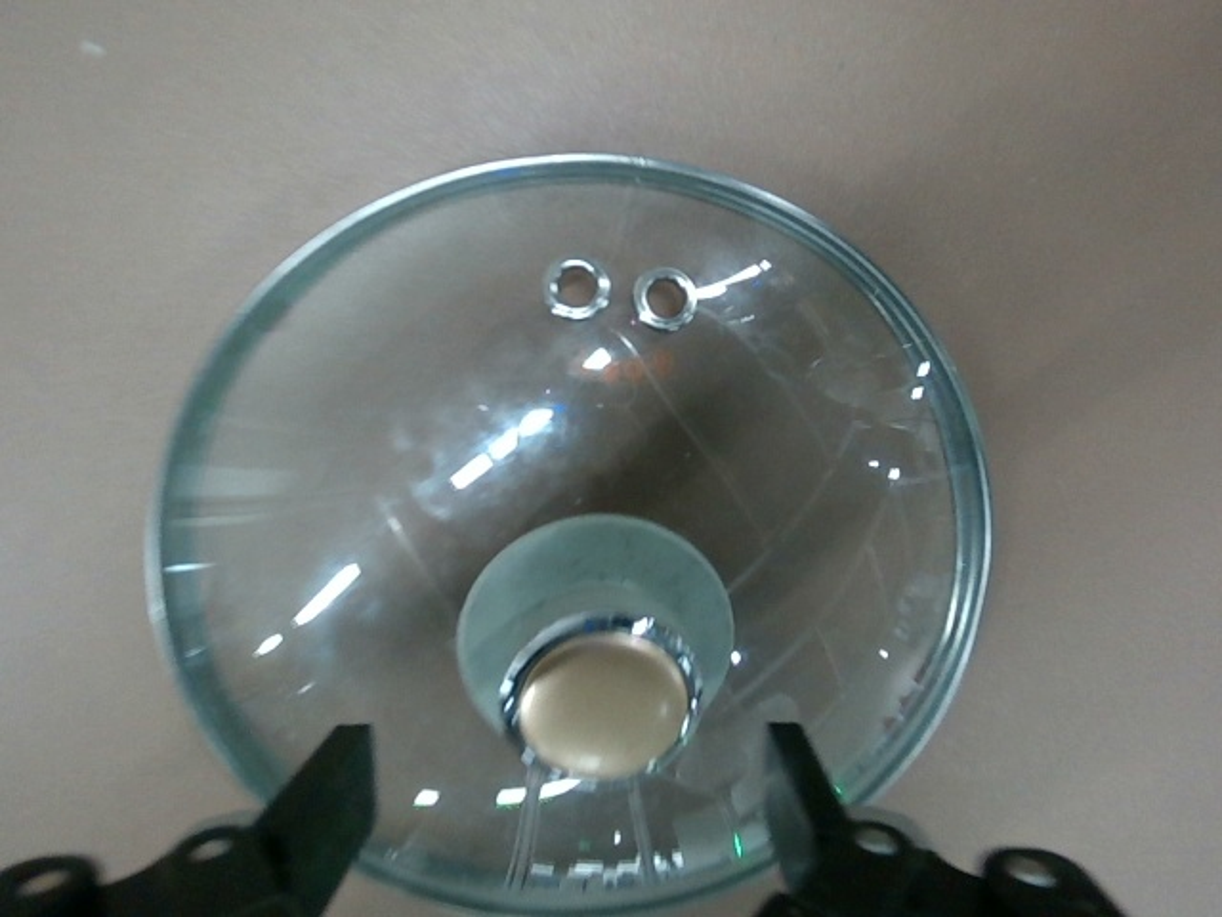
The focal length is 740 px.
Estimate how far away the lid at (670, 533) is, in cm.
21.1
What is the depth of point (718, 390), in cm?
20.4
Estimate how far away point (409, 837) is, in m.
0.23
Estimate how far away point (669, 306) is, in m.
0.20
